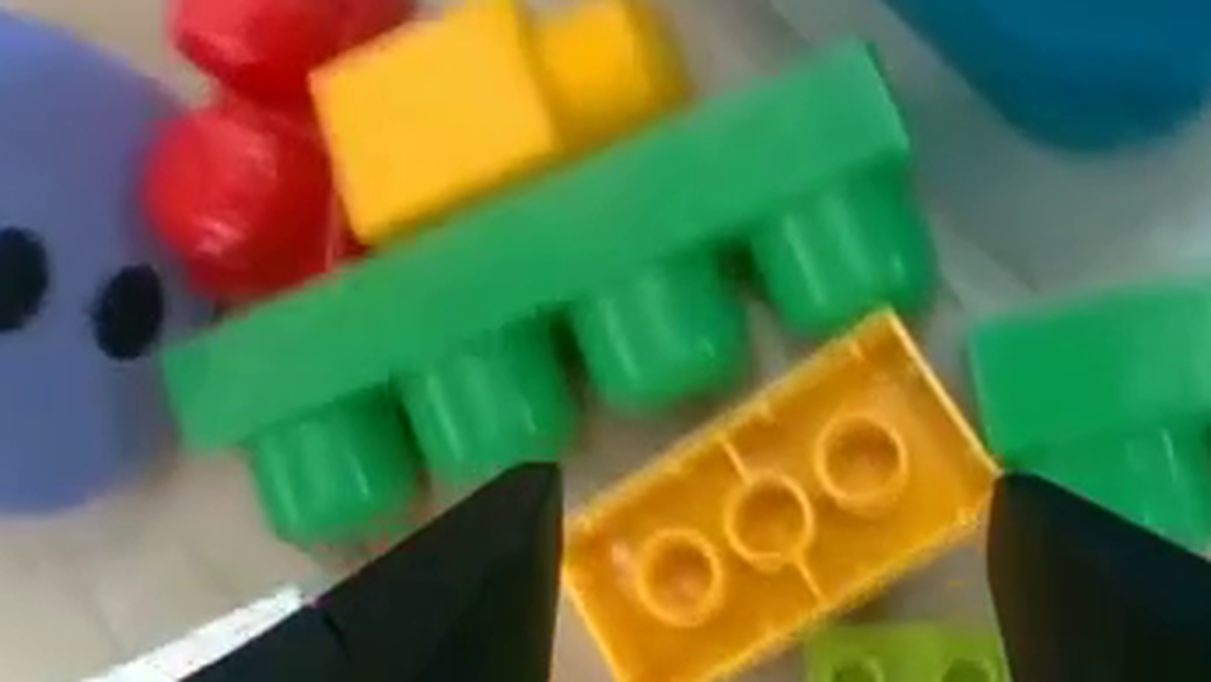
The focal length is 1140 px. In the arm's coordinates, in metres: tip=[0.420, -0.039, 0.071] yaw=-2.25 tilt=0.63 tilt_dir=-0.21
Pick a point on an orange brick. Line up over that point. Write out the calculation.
Orange brick: at (820, 491)
Where the gripper would land: (871, 526)
Error right in the picture ≈ -0.008 m
Error up in the picture ≈ 0.005 m
Picture right, in the arm's axes = (cos(yaw), sin(yaw)) = (cos(-2.25), sin(-2.25)) = (-0.628, -0.778)
Picture up, in the arm's axes = (-sin(yaw), cos(yaw)) = (0.778, -0.628)
Move = error right × picture right + error up × picture up = -0.008 × (-0.628, -0.778) + 0.005 × (0.778, -0.628) = (0.009, 0.003) m
Goal = tip + move = (0.420, -0.039) + (0.009, 0.003) = (0.429, -0.036) m
Distance to move = √(0.009² + 0.003²) = 0.009 m
Lined up already (within 0.02 m)? 0.009 < 0.02, so yes
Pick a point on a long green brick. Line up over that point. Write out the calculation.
Long green brick: at (796, 134)
Where the gripper would land: (871, 526)
Error right in the picture ≈ -0.008 m
Error up in the picture ≈ 0.056 m
Picture right, in the arm's axes = (cos(yaw), sin(yaw)) = (cos(-2.25), sin(-2.25)) = (-0.628, -0.778)
Picture up, in the arm's axes = (-sin(yaw), cos(yaw)) = (0.778, -0.628)
Move = error right × picture right + error up × picture up = -0.008 × (-0.628, -0.778) + 0.056 × (0.778, -0.628) = (0.049, -0.029) m
Goal = tip + move = (0.420, -0.039) + (0.049, -0.029) = (0.469, -0.068) m
Distance to move = √(0.049² + (-0.029)²) = 0.057 m
Lined up already (within 0.02 m)? 0.057 ≥ 0.02, so no
